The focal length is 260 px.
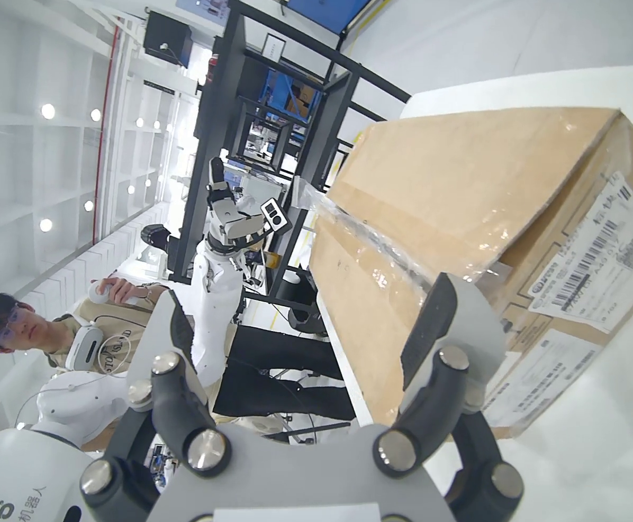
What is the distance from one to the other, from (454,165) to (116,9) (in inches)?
198.71

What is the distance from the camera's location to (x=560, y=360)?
176 millimetres

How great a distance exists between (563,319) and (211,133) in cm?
83.6

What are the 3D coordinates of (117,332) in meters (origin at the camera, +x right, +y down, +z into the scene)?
(-0.748, 0.273, 0.934)

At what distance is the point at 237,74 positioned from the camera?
84.1 centimetres

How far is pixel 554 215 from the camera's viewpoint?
0.374 ft

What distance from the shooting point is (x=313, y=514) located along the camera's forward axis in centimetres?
4.7

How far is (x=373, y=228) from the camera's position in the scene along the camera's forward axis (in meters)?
0.228

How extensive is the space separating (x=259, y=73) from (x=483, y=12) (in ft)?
8.892

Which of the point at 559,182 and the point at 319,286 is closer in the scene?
the point at 559,182

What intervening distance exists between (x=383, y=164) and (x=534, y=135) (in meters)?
0.148

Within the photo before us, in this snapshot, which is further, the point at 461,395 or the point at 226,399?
the point at 226,399

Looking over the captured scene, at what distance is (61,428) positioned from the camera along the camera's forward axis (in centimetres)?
40.4

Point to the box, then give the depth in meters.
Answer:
(460, 196), 0.160 meters

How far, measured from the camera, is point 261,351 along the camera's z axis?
39.79 inches

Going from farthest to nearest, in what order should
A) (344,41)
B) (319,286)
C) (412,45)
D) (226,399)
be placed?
(344,41) → (412,45) → (226,399) → (319,286)

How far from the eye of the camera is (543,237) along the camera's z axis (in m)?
0.118

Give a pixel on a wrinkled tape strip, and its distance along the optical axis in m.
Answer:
(376, 241), 0.222 m

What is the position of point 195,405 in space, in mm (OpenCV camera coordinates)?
(-34, 40, 69)
